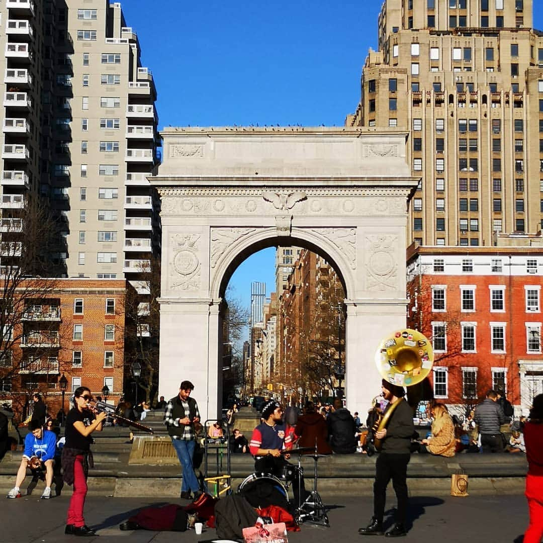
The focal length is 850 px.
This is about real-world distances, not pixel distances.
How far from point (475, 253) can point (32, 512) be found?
47857mm

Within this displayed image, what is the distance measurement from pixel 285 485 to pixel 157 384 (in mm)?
50652

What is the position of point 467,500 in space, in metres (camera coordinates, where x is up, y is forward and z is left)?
(-4.40, 16.41, -3.77)

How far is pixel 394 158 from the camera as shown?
116 ft

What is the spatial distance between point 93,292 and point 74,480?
49.4 m

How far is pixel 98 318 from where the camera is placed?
199 feet

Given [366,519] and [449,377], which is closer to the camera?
[366,519]

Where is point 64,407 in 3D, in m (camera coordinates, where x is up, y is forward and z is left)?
(-9.47, 59.31, 14.40)

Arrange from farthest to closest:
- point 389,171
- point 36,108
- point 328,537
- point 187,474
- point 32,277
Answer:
1. point 36,108
2. point 32,277
3. point 389,171
4. point 187,474
5. point 328,537

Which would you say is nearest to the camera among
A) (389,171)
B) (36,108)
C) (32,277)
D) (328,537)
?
(328,537)

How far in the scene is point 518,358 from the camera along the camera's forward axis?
57844mm

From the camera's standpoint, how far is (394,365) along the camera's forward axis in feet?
57.6

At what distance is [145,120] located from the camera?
7581cm

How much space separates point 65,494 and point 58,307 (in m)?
43.5

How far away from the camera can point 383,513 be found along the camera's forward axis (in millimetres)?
12531

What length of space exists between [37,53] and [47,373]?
29.0 m

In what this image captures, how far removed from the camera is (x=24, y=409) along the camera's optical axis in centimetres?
5178

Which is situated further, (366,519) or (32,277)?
(32,277)

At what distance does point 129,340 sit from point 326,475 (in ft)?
155

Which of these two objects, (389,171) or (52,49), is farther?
(52,49)

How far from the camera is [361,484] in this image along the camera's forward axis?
1712 cm

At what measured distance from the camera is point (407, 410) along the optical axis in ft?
40.2

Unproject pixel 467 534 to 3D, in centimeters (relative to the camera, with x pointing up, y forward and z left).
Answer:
(-384, 1242, -285)
